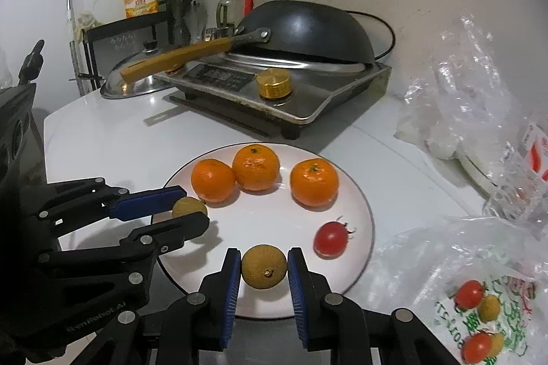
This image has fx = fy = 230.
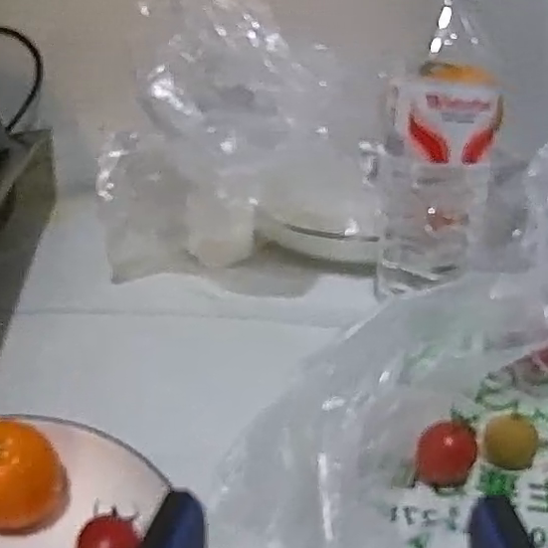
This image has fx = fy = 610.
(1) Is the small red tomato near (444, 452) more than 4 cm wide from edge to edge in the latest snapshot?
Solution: nope
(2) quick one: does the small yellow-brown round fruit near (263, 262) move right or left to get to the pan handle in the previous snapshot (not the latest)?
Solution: left
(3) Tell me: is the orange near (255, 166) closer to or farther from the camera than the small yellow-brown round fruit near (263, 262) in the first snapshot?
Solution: farther
